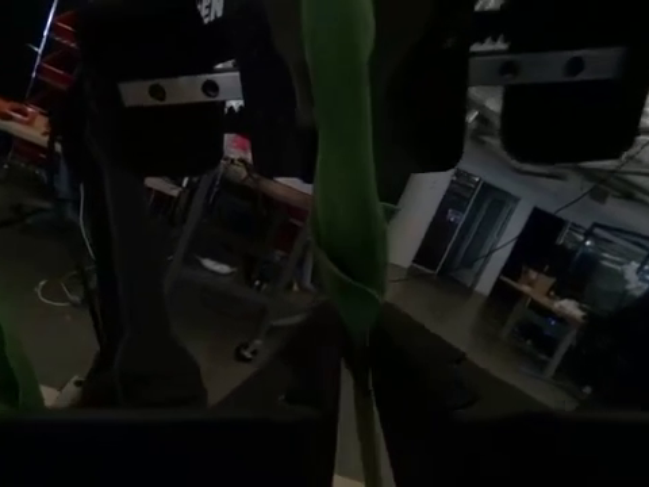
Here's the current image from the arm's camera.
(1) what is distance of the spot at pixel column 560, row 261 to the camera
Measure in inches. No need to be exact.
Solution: 199
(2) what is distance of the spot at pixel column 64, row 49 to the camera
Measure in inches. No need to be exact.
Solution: 130
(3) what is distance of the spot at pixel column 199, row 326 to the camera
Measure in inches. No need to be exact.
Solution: 102
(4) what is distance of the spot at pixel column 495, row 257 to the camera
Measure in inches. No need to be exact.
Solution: 206
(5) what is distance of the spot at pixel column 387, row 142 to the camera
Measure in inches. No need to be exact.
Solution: 5
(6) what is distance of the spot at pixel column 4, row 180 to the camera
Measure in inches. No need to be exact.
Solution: 136
